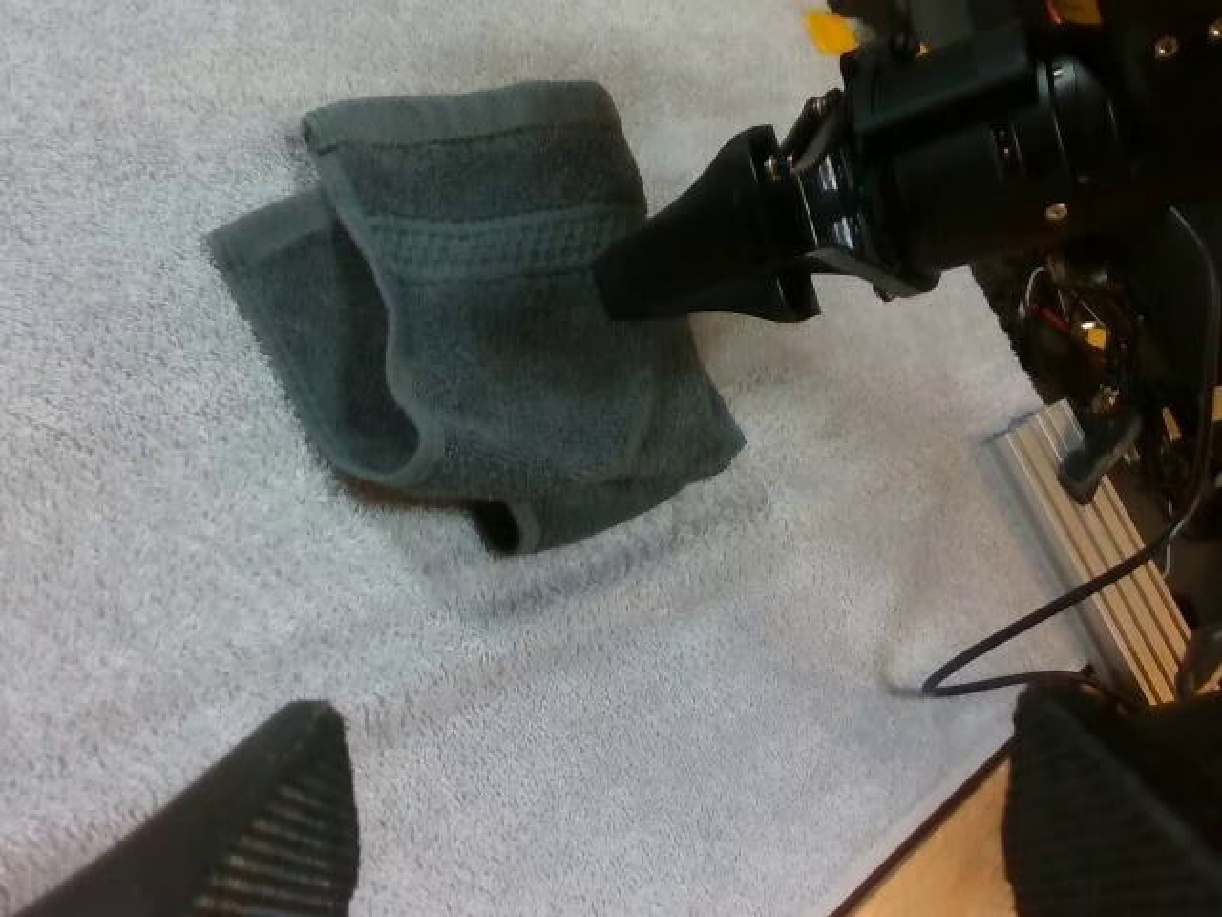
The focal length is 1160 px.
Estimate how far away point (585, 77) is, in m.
0.530
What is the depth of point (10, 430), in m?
0.319
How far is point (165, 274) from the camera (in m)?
0.365
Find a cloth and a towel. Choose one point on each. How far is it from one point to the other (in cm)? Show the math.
Cloth: pixel (652, 717), depth ≈ 41.7 cm
Towel: pixel (417, 295), depth ≈ 39.5 cm
Gap in the image plane ≈ 16.8 cm
Depth gap = 41.7 − 39.5 = 2.2 cm
Distance = √(gap in the image plane² + depth gap²) = √(16.8² + 2.2²) = 16.9 cm
